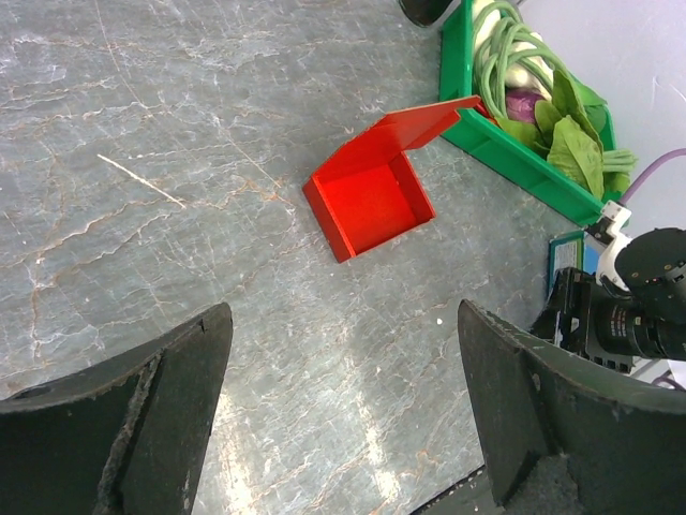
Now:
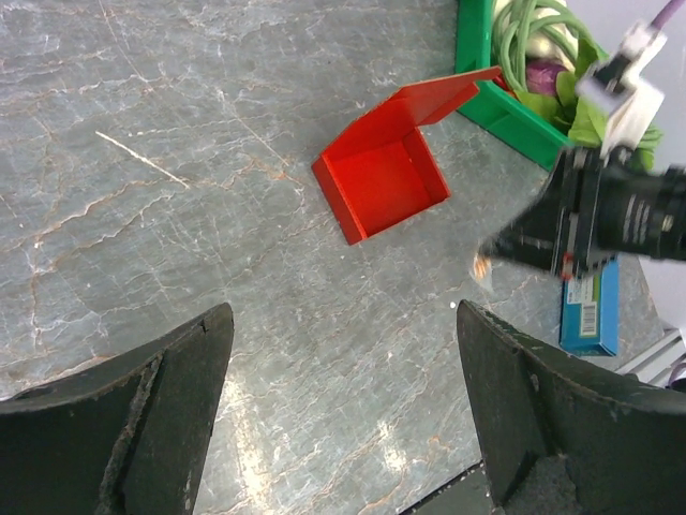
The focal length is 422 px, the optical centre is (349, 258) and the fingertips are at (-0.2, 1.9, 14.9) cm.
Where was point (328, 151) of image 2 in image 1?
[318, 174]
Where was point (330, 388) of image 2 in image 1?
[320, 402]
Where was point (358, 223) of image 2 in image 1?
[347, 242]
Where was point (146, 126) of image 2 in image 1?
[145, 149]
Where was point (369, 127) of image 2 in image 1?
[357, 150]
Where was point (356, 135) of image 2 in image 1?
[345, 158]
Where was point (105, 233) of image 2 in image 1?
[104, 250]
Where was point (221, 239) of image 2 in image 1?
[215, 257]
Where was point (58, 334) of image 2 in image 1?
[56, 346]
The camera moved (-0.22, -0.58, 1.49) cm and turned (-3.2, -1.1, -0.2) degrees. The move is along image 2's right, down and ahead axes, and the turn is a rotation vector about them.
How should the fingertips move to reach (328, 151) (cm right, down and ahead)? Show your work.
In image 1: (318, 174)
Lens distortion: small
Corrected for the turn = (318, 174) rotated by (3.2, 1.1, 0.2) degrees = (326, 149)
Disparity in x = 326 - 328 = -2 px, too small to triangulate
Depth ~ 35.0 cm
Right of the camera = (x - centre x) * depth / focal length = (328 - 349) * 35.0 / 422 = -1.7 cm
Down from the camera = (y - centre y) * depth / focal length = (151 - 258) * 35.0 / 422 = -8.9 cm
From the fingertips = (right, down, depth) - fingertips = (-1.7, -8.9, 35.0) - (-0.2, 1.9, 14.9) = (-1.5, -10.8, 20.1) cm
Is that point where the fingertips would close? no
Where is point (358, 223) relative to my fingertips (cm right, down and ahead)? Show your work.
In image 1: (347, 242)
Lens distortion: small
Corrected for the turn = (347, 242) rotated by (3.2, 1.1, 0.2) degrees = (355, 218)
Disparity in y = 218 - 223 = -5 px, too small to triangulate
Depth ~ 35.8 cm
Right of the camera = (x - centre x) * depth / focal length = (358 - 349) * 35.8 / 422 = 0.8 cm
Down from the camera = (y - centre y) * depth / focal length = (223 - 258) * 35.8 / 422 = -3.0 cm
From the fingertips = (right, down, depth) - fingertips = (0.8, -3.0, 35.8) - (-0.2, 1.9, 14.9) = (1.0, -4.9, 20.9) cm
Is that point where the fingertips would close? no
